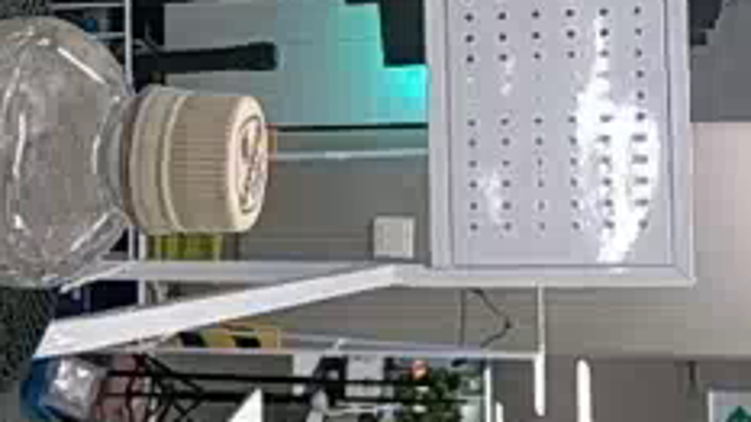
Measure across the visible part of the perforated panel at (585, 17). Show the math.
True size ≈ 19.1 cm
Opposite edges: (430, 17), (684, 17)
Size in pixels = 684 - 430 = 254 px
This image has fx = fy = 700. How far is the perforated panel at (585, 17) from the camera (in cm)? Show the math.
Depth = focal length × true size / size in pixels = 700 × 19.1 / 254 = 52.6 cm
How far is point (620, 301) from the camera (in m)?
2.043
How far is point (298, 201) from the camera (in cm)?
224.5
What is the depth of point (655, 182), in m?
0.519
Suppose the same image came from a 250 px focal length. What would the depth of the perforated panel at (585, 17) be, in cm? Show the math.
Depth = focal length × true size / size in pixels = 250 × 19.1 / 254 = 18.8 cm
